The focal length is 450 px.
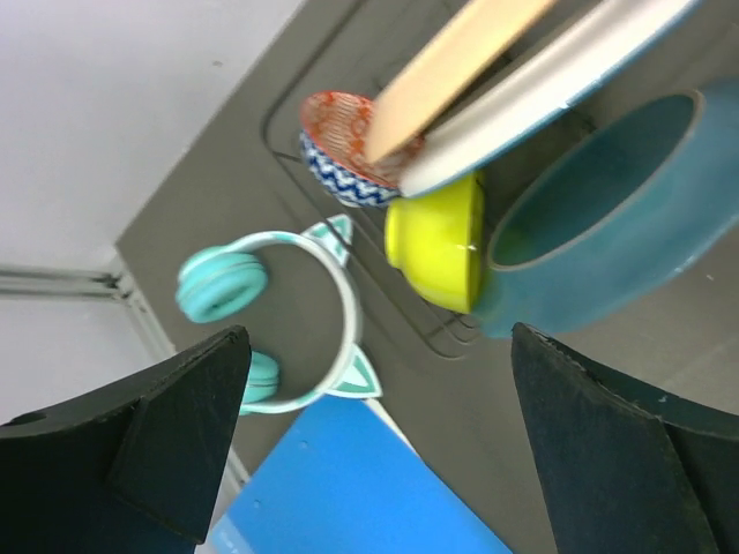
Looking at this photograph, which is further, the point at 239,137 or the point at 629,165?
the point at 239,137

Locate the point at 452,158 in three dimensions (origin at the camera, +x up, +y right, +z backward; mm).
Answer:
(64, 41, -243)

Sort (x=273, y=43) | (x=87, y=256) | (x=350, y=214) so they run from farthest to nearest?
(x=87, y=256) > (x=273, y=43) > (x=350, y=214)

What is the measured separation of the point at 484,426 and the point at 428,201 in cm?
21.1

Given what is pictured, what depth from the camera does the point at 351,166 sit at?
0.326 meters

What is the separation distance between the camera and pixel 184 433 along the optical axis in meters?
0.103

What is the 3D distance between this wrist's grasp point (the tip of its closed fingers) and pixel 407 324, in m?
0.274

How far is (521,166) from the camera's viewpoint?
0.386 metres

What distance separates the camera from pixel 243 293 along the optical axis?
1.538ft

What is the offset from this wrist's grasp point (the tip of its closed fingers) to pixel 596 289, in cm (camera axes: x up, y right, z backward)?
(1.4, 9.9, -5.5)

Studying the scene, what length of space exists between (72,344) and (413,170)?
0.487 m

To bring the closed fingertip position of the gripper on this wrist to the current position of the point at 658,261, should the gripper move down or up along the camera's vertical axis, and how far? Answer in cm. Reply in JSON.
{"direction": "up", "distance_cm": 2.6}

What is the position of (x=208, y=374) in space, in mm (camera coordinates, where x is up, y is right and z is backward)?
(-25, -44, -117)

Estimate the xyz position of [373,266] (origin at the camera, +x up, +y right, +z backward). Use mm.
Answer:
(11, -2, -439)

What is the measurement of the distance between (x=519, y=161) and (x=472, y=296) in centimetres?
15.5

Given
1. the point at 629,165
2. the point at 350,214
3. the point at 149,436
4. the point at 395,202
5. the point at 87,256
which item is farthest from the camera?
the point at 87,256

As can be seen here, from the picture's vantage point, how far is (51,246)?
1.760 feet

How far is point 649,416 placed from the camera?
0.073 metres

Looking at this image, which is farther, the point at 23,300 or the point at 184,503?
the point at 23,300

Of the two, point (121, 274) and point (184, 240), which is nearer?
point (184, 240)

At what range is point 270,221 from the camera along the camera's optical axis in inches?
19.36

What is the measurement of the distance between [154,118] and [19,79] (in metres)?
0.126

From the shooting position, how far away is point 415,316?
41.8 centimetres

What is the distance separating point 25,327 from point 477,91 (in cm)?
54.5

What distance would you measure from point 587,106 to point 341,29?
0.264 metres

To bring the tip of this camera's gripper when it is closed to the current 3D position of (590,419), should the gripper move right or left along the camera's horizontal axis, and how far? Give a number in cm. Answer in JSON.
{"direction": "right", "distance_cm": 4.2}

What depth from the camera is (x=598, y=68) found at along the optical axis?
19.1 centimetres
